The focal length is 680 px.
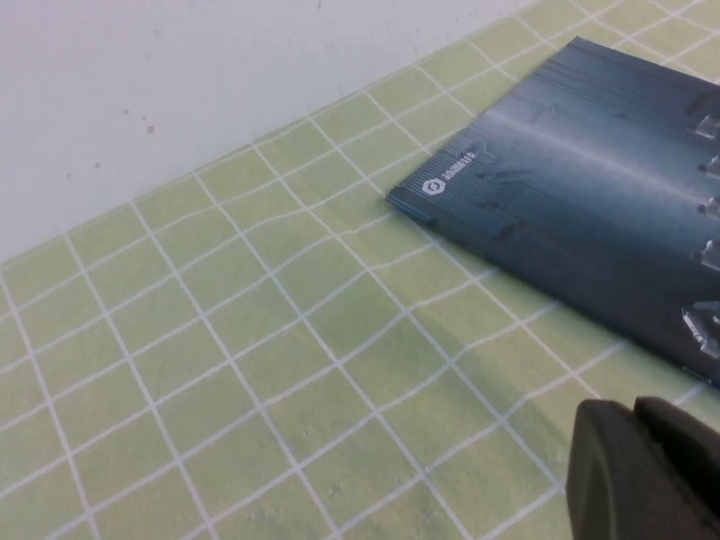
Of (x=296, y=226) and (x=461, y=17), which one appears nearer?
(x=296, y=226)

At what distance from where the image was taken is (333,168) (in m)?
0.518

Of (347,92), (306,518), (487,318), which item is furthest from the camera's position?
(347,92)

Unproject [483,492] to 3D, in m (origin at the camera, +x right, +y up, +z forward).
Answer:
(0.061, -0.102, 0.327)

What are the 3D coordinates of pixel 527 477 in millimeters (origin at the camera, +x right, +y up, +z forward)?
(82, -96, 329)

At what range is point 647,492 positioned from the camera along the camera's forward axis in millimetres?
82

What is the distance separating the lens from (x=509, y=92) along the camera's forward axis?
21.14 inches

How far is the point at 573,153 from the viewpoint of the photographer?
0.475 metres

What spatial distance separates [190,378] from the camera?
1.330 ft

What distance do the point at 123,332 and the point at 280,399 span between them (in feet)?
0.417

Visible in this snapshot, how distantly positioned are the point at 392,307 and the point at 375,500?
0.398 feet

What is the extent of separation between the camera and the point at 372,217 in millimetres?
471

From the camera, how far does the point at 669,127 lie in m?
0.477

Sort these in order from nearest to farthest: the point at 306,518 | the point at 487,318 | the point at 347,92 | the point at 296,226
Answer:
1. the point at 306,518
2. the point at 487,318
3. the point at 296,226
4. the point at 347,92

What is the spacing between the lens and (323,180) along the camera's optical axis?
509 mm

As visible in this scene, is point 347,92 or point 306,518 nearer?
point 306,518

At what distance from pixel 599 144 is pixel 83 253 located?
37.7 centimetres

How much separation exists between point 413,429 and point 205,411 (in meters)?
0.120

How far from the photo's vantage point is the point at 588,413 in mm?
106

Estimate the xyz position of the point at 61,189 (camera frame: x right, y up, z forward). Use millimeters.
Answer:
(-211, 64, 492)

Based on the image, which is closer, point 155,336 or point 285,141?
point 155,336

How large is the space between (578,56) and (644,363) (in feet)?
0.973

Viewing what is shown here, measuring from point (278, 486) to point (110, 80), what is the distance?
11.63 inches
